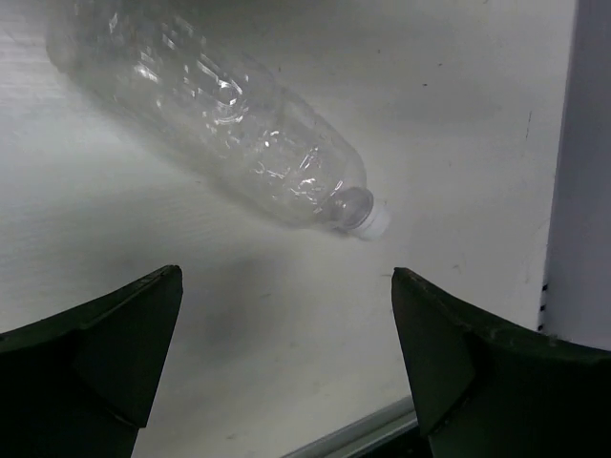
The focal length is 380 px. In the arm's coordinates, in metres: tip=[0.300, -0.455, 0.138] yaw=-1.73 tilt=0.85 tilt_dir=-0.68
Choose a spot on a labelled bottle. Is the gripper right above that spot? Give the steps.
Labelled bottle: at (204, 97)
Going straight down, the gripper lands at: (207, 231)
Error right in the image ≈ 0.001 m
Error up in the image ≈ 0.083 m
Image right, in the arm's axes = (cos(yaw), sin(yaw)) = (cos(-1.73), sin(-1.73)) = (-0.159, -0.987)
Image up, in the arm's axes = (-sin(yaw), cos(yaw)) = (0.987, -0.159)
Move = error right * image right + error up * image up = 0.001 * (-0.159, -0.987) + 0.083 * (0.987, -0.159) = (0.082, -0.014) m
Target = tip + move = (0.300, -0.455) + (0.082, -0.014) = (0.382, -0.469) m
Distance to move = sqrt(0.082^2 + (-0.014)^2) = 0.083 m
Lined up (within 0.02 m)? 0.083 >= 0.02, so no
